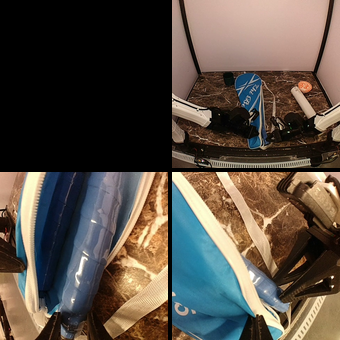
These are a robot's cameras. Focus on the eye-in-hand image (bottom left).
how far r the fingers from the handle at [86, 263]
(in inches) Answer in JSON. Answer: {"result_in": 2.0}
